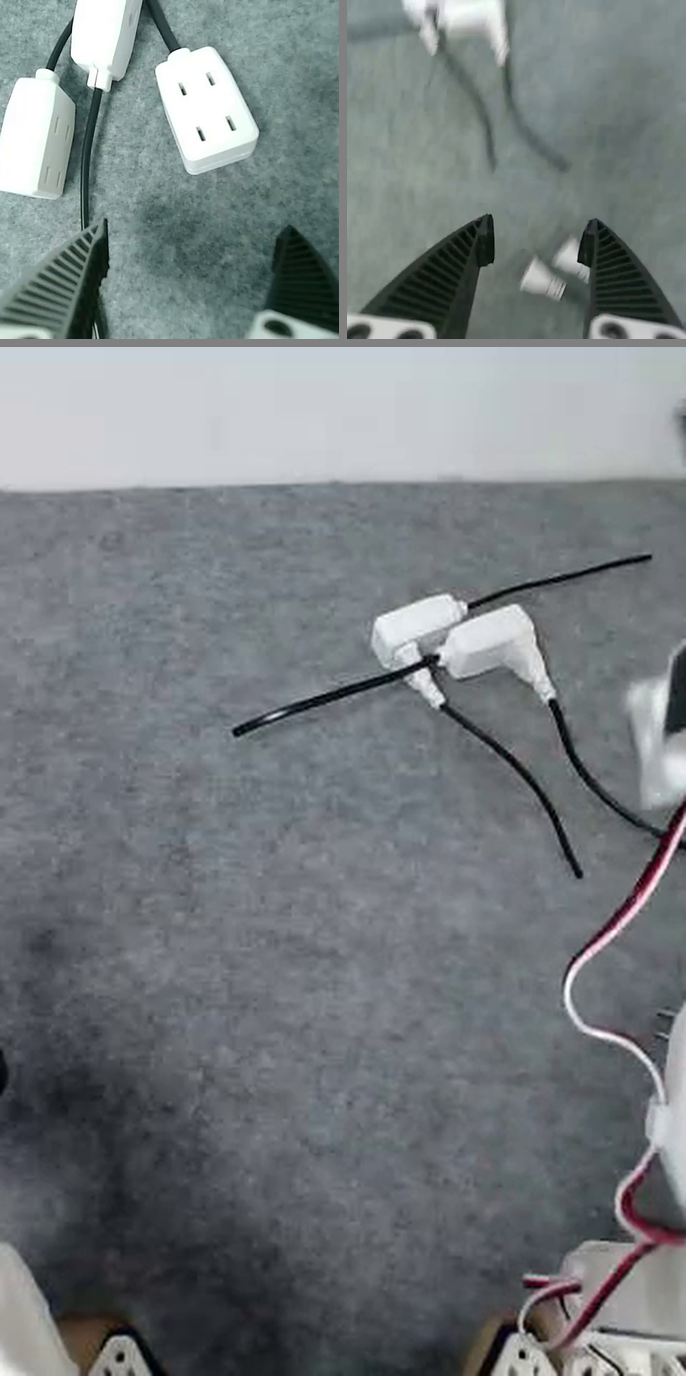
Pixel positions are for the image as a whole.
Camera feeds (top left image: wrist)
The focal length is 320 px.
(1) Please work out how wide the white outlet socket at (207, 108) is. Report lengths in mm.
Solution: About 30 millimetres
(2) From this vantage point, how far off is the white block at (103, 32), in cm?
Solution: About 13.3 centimetres
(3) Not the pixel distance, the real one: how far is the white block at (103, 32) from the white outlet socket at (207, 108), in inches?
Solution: About 2.1 inches
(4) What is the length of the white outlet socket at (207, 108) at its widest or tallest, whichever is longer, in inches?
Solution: About 2.2 inches
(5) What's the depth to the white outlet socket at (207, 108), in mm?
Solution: About 128 millimetres
